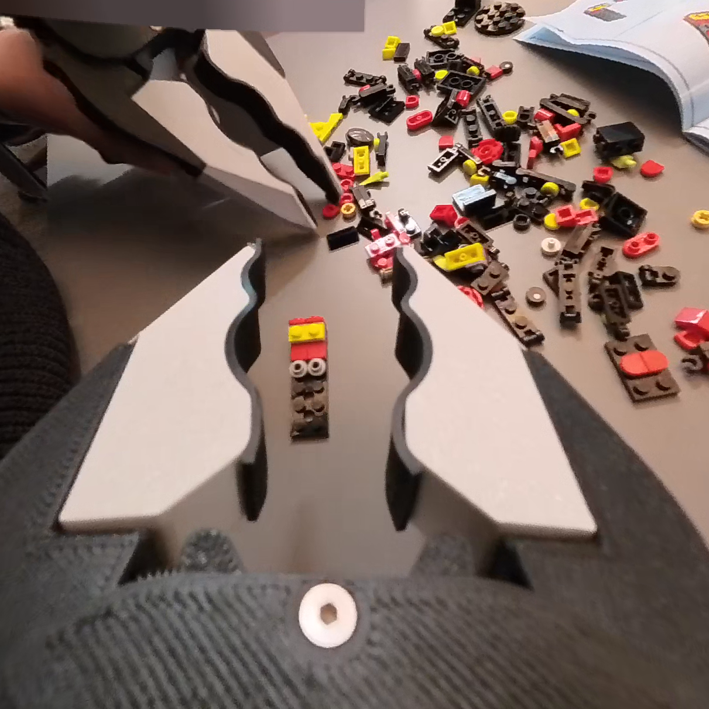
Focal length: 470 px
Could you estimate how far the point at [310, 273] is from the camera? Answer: 23.5 cm
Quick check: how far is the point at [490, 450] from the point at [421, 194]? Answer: 19.5 cm
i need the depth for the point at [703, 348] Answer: 18.0 cm
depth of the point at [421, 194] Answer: 24.3 cm
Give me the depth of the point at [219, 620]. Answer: 5.3 cm
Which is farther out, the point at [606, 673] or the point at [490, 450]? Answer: the point at [490, 450]
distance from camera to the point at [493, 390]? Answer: 8.6 cm
